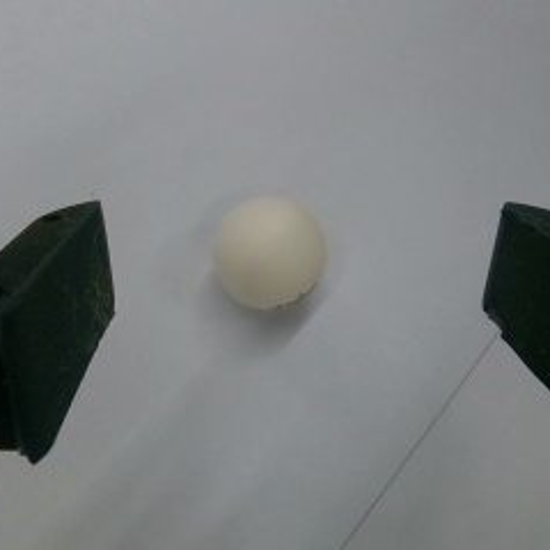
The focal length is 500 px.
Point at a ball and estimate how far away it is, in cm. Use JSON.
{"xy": [271, 253], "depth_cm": 16.1}
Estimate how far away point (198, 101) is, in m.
0.229
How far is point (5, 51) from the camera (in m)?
0.226
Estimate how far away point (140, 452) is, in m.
0.159
